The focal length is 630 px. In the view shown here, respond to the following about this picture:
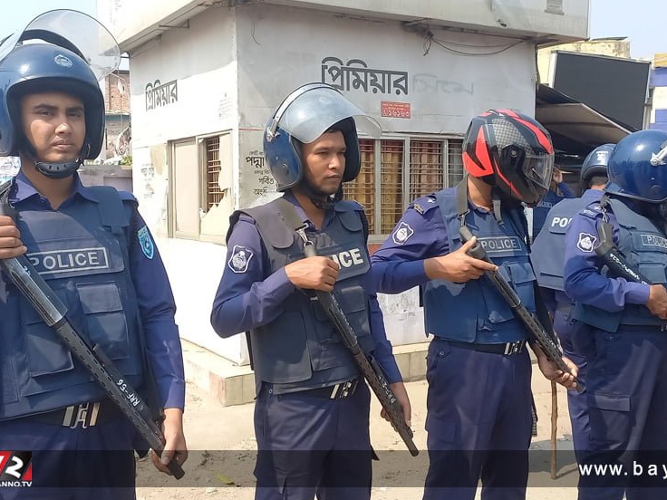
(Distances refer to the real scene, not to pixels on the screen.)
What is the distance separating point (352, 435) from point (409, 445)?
33cm

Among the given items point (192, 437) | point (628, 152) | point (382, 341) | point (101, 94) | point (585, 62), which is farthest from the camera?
point (585, 62)

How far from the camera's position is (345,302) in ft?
8.06

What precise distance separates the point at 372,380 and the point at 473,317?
0.63m

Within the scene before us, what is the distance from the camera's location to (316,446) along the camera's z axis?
7.66ft

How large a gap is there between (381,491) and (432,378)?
1.56 meters

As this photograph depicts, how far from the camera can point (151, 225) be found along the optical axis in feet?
24.1

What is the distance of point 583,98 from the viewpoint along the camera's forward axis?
10.00m

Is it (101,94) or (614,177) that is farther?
(614,177)

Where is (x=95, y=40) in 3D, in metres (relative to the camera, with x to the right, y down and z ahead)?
(-0.86, -0.76, 2.31)

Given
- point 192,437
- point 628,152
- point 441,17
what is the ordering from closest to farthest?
1. point 628,152
2. point 192,437
3. point 441,17

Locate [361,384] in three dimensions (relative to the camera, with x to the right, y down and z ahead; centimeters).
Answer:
(11, 54, 251)

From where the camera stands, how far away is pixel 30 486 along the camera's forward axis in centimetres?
183

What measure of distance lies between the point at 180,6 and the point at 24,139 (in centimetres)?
409

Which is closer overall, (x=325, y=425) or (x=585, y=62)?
(x=325, y=425)

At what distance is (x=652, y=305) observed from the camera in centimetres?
301

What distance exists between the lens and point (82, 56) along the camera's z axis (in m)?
2.23

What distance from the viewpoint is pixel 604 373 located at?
313 cm

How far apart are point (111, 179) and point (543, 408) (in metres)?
6.18

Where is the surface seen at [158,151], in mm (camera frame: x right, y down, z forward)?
(-1957, -1098, 7081)

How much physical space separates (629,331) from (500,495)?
1071mm

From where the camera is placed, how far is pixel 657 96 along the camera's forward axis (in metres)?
33.1

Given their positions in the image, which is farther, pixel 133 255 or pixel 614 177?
pixel 614 177
